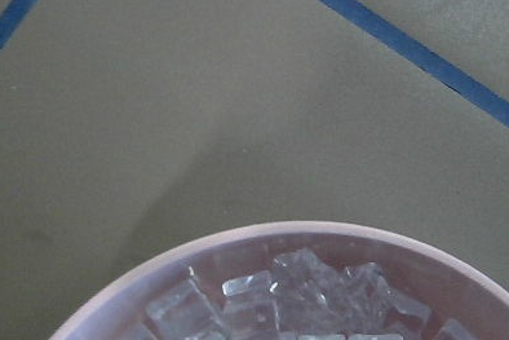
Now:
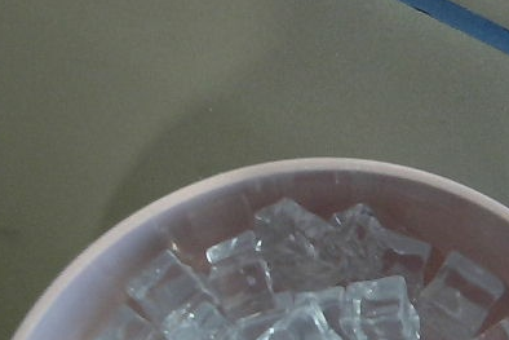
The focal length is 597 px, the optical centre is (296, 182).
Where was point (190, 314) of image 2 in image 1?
out of view
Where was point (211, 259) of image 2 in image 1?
[226, 291]
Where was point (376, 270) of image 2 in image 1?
[377, 325]
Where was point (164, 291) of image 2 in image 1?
[179, 316]
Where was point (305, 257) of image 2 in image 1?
[314, 305]
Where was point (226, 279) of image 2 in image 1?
[238, 314]
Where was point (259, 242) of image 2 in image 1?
[274, 284]
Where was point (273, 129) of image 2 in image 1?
[298, 177]
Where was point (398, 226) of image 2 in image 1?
[403, 288]
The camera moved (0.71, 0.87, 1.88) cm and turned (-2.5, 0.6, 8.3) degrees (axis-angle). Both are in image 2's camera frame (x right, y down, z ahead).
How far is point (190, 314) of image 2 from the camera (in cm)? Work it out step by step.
In image 1: out of view, so can't triangulate
Depth ≈ 21.2 cm
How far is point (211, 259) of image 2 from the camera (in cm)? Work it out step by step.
In image 1: (226, 291)
Lens distortion: small
Corrected for the turn = (226, 291) rotated by (2.5, -0.6, -8.3) degrees = (235, 274)
Shift in x = 235 - 211 = 24 px
Pixels from centre = 235 - 296 = -61 px
Depth = (focal length · move right - pixels from centre · move ahead) / shift = (597 · 0.71 - (-61) · 1.88) / 24 = (423.87 - (-114.68)) / 24 = 538.55 / 24 = 22.4 cm
